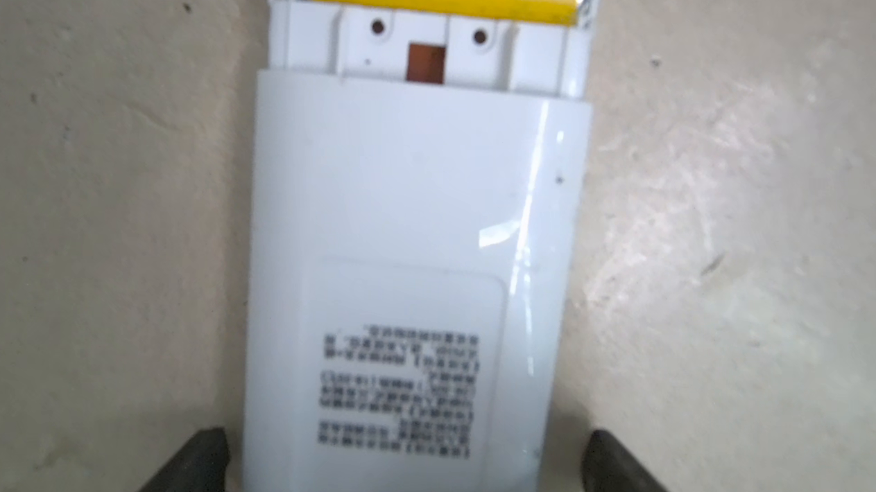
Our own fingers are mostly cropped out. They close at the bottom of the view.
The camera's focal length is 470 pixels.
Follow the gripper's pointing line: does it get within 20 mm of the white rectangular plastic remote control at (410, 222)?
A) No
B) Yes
A) No

